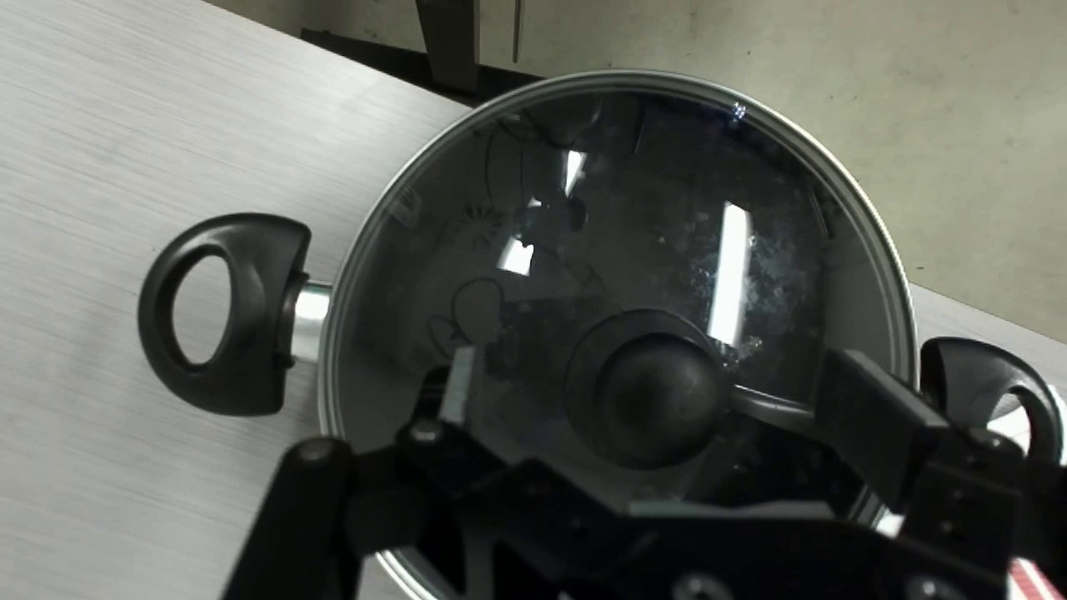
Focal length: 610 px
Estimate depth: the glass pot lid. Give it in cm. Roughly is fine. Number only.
24
